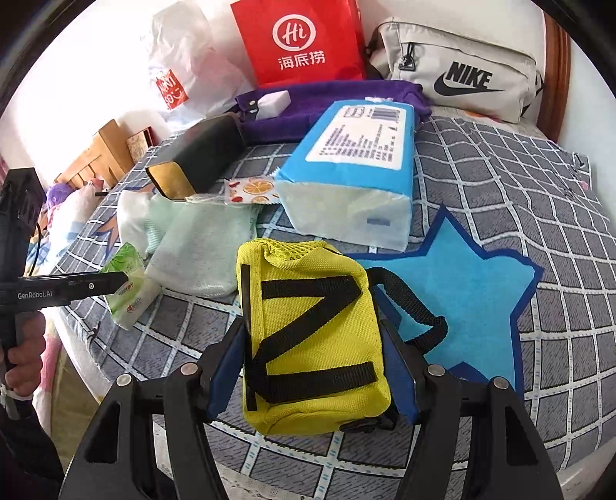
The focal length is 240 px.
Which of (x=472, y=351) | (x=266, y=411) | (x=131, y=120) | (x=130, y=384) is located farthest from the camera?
(x=131, y=120)

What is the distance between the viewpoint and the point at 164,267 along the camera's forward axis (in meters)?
0.170

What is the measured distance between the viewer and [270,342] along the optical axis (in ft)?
0.325

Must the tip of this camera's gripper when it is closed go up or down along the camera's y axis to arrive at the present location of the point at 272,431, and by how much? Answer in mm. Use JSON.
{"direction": "down", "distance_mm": 41}

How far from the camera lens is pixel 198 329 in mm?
156

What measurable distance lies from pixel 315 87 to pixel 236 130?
22.0 centimetres

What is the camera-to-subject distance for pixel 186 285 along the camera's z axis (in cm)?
16.7

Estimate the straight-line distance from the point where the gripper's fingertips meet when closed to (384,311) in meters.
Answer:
0.043

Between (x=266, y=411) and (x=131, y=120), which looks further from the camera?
(x=131, y=120)

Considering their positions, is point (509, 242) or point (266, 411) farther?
point (509, 242)

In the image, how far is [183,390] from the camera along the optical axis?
0.199 feet

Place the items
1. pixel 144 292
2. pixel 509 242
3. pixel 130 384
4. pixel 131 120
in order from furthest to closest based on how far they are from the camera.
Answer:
pixel 131 120 > pixel 144 292 > pixel 509 242 > pixel 130 384

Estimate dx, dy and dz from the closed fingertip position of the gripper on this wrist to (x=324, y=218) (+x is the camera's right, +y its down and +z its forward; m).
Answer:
(0.007, -0.066, 0.033)

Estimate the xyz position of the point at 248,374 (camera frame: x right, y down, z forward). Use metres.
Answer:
(-0.028, 0.050, 0.093)

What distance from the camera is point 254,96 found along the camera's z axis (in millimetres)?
406

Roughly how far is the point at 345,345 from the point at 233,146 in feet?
0.942

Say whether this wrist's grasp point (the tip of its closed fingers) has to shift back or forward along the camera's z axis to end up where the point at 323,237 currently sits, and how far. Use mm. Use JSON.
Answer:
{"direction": "forward", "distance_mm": 52}

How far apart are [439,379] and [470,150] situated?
0.875ft

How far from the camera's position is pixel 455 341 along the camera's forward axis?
0.376 ft

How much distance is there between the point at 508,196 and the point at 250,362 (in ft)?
0.799

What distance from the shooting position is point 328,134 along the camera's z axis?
16.8 cm

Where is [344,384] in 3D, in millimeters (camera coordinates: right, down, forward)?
(14, 53, 93)

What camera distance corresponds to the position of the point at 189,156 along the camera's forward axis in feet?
0.713

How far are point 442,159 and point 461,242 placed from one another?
0.121 m

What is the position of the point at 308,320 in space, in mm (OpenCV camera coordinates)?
(-2, 26, 105)

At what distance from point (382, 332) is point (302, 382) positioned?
0.138 feet

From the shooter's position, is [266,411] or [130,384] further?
[266,411]
